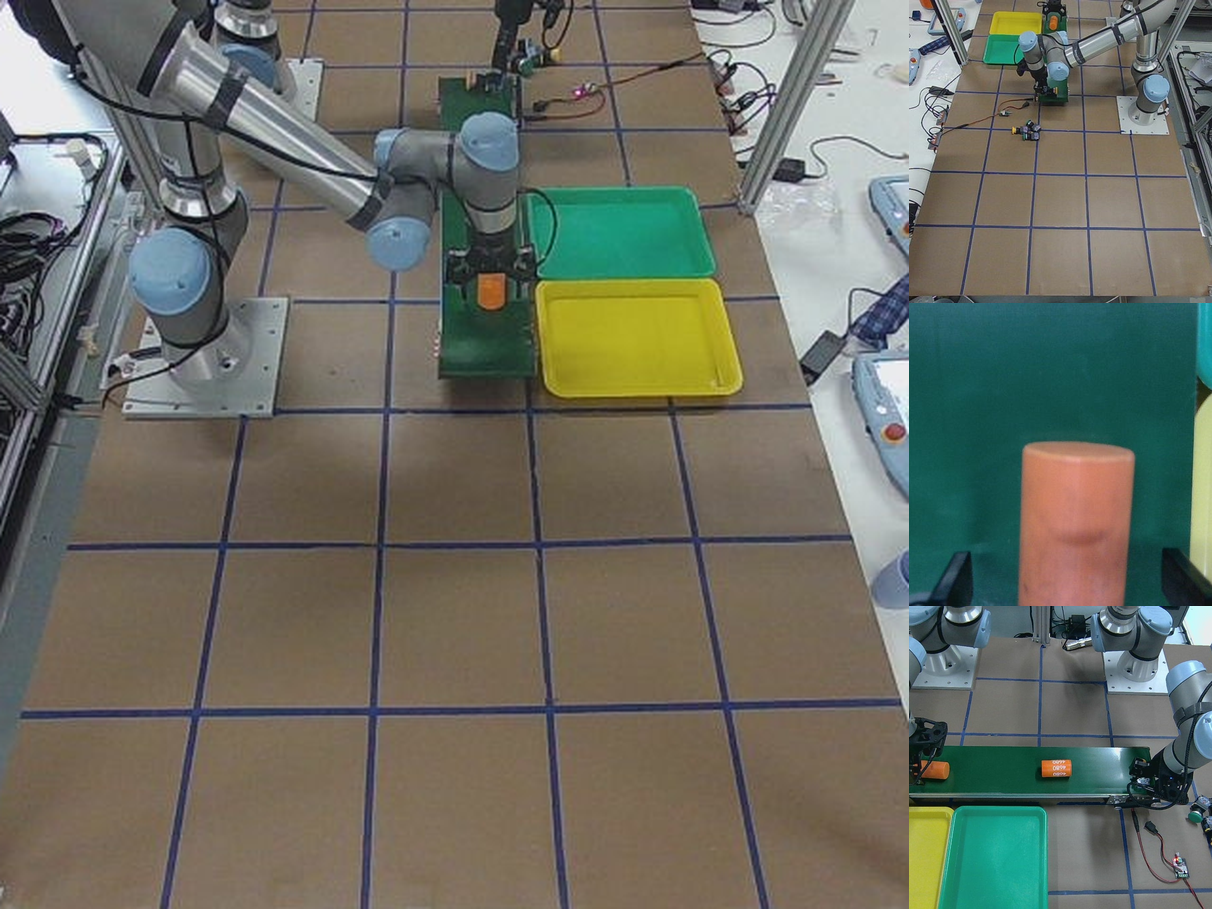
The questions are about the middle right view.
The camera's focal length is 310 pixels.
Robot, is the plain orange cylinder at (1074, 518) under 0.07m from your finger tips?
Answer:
yes
